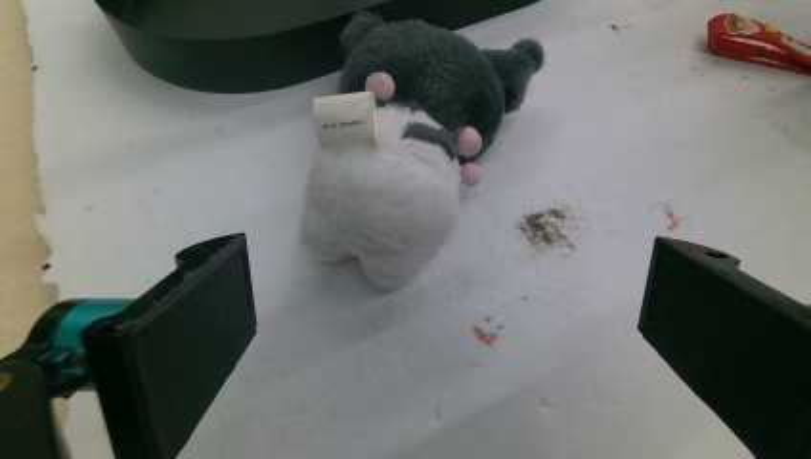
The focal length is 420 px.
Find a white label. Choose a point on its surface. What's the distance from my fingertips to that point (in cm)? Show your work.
Where the fingertips would meet: pixel (443, 252), depth: about 11.2 cm
White label: pixel (341, 111), depth: about 11.5 cm
Forward = object depth - fingertip depth = 11.5 - 11.2 = 0.3 cm
Right of the fingertips: about -2.8 cm
Down from the fingertips: about -3.9 cm
Straight-line distance = sqrt(forward^2 + right^2 + down^2) = sqrt(0.3^2 + (-2.8)^2 + (-3.9)^2) = 4.8 cm
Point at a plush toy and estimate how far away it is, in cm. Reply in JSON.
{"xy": [381, 201], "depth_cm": 11.4}
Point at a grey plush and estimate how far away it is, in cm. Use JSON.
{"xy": [460, 81], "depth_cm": 14.3}
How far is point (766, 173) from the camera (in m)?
0.19
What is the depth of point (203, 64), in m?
0.19
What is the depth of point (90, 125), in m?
0.19
